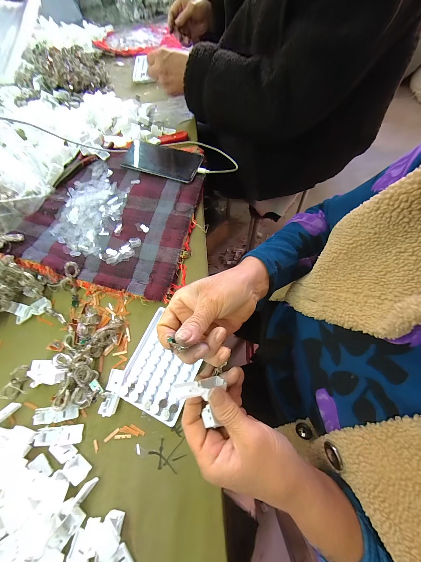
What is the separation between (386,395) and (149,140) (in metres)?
0.588

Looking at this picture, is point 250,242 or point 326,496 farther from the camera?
point 250,242

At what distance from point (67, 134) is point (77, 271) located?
363 millimetres

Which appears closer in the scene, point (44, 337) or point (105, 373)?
point (105, 373)

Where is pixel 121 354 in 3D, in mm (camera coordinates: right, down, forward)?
(-129, 107, 311)

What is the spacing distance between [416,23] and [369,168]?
1199 millimetres

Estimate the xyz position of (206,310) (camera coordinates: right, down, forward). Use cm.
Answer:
(-0.4, 2.9, 21.0)

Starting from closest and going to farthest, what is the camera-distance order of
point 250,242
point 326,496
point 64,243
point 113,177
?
point 326,496 → point 64,243 → point 113,177 → point 250,242

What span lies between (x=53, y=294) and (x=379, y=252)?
454mm

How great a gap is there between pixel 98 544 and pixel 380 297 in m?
0.374

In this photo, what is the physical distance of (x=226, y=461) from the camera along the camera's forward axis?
184 millimetres

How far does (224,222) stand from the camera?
1.171 meters

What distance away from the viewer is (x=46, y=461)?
0.263m

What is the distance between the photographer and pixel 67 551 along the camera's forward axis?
0.226 meters

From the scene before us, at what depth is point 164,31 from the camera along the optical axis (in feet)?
2.352

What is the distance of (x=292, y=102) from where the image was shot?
0.428 meters

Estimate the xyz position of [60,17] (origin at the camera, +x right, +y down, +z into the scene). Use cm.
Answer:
(-55.0, -96.7, 78.4)

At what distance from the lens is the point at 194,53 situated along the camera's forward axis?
42.6 centimetres

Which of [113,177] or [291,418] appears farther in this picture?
[113,177]

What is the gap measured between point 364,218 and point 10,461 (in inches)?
18.91

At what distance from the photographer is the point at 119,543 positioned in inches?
8.70

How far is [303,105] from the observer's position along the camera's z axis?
43.2 centimetres

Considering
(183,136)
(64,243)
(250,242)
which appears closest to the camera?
(64,243)
